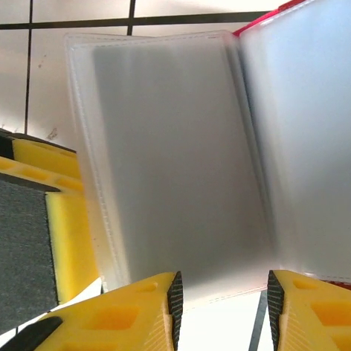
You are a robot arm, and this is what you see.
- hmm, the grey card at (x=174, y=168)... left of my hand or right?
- Left.
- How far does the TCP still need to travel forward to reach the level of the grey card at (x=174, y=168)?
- About 0.029 m.
